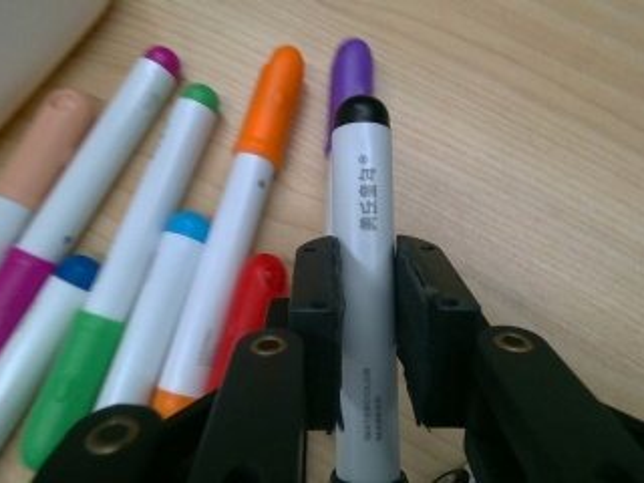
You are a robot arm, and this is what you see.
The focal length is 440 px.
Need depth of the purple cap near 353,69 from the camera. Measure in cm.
15.2 cm
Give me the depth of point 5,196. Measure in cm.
14.8 cm
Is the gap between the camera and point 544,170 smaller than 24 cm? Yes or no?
yes
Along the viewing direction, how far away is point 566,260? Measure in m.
0.148 m
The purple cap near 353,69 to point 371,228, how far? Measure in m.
0.081 m
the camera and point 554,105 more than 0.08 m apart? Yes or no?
yes
